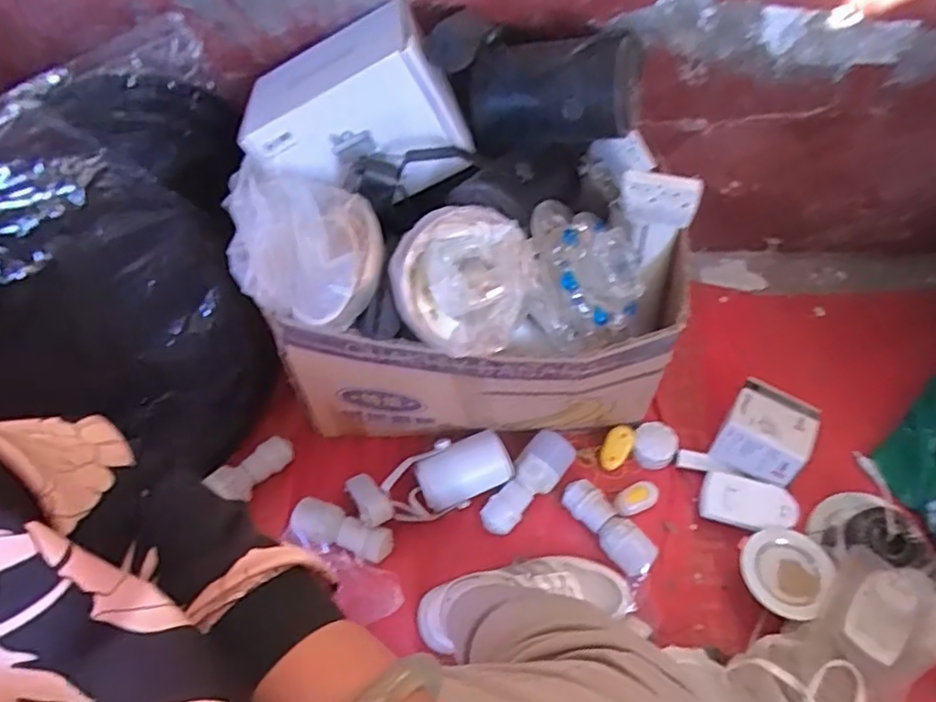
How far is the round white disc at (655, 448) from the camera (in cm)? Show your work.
Edge pixels: (656, 421), (655, 470)
Physical size ≈ 6.5 cm
Size in the image = √((656 - 655)² + (470 - 421)²) = 49 px
Focal length ≈ 630 px
Depth = focal length × physical size / size in the image = 630 × 6.5 / 49 = 83.6 cm
